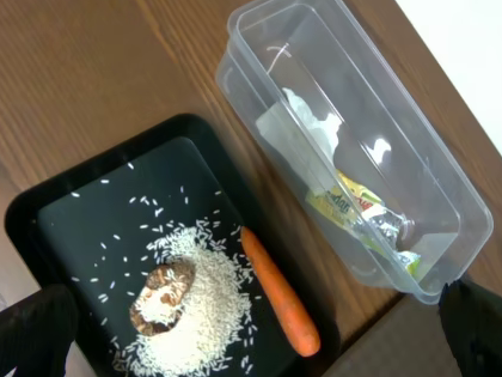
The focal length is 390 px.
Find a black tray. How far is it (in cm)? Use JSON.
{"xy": [59, 223], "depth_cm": 34.0}
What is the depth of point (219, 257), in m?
0.38
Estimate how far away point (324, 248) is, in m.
0.43
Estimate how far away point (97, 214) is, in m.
0.35
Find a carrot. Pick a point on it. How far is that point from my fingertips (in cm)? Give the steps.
Where the fingertips would meet: pixel (256, 302), depth ≈ 9.5 cm
Carrot: pixel (298, 326), depth ≈ 36.6 cm
Ahead = object depth - fingertip depth = 36.6 - 9.5 = 27.1 cm
Right of the fingertips ≈ 3.7 cm
Down from the fingertips ≈ 11.9 cm
Total distance = sqrt(ahead^2 + right^2 + down^2) = sqrt(27.1^2 + 3.7^2 + 11.9^2) = 29.8 cm
